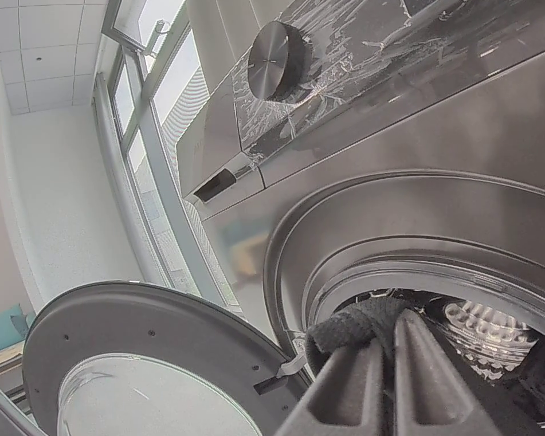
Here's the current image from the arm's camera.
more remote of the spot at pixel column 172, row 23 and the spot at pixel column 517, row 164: spot at pixel column 172, row 23
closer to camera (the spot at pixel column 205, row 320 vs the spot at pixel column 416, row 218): spot at pixel column 416, row 218
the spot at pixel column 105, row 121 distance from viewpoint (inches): 129.1
